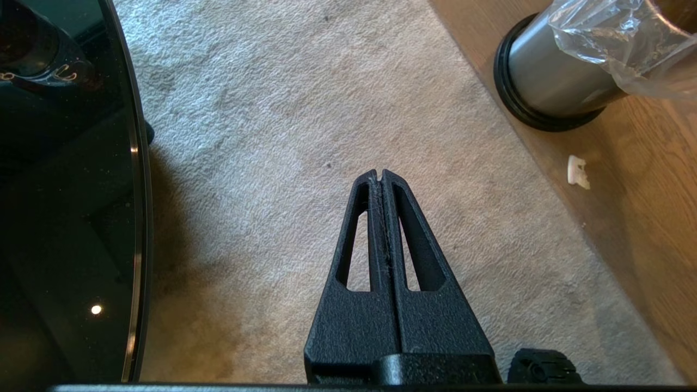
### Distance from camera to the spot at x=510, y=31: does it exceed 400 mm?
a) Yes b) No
a)

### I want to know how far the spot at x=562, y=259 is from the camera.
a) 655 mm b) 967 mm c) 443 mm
a)

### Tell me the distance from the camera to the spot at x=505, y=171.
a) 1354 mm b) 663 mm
b)

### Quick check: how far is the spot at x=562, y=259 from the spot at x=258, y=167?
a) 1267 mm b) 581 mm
b)

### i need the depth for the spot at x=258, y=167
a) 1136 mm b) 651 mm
b)

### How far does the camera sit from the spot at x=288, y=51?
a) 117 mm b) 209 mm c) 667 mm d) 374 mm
c)

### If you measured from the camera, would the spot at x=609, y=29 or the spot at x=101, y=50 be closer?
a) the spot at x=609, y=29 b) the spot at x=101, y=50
b)

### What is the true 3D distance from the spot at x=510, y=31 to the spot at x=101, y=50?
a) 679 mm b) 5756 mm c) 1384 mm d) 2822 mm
a)

